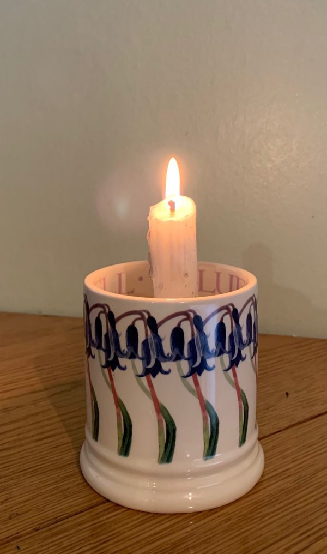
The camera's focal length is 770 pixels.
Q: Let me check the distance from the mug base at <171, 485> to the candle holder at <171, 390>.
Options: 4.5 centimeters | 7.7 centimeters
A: 4.5 centimeters
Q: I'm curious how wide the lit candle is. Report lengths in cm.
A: 2.3 centimeters.
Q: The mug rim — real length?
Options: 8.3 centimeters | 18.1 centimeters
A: 8.3 centimeters
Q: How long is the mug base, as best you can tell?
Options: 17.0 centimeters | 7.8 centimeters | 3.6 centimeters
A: 7.8 centimeters
